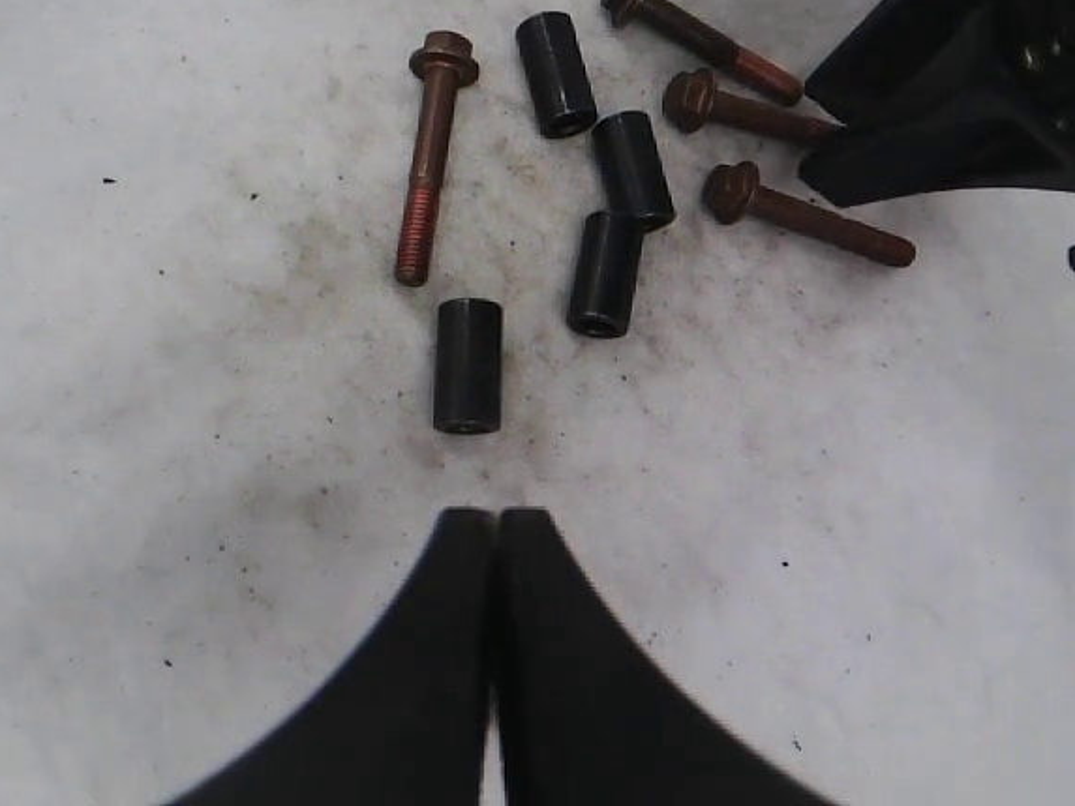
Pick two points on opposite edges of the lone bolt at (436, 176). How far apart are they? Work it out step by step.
Real size ≈ 6.6 cm
Endpoints: (431, 259), (446, 31)
Size in pixels = √((446 − 431)² + (259 − 31)²) = 228 px
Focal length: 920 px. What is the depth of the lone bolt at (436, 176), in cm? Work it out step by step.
Depth = focal length × real size ÷ size in pixels = 920 × 6.6 ÷ 228 = 26.6 cm
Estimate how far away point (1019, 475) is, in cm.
29.7
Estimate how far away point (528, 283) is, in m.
0.27
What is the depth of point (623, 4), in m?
0.29
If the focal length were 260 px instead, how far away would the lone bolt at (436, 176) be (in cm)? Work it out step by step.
Depth = focal length × real size ÷ size in pixels = 260 × 6.6 ÷ 228 = 7.5 cm
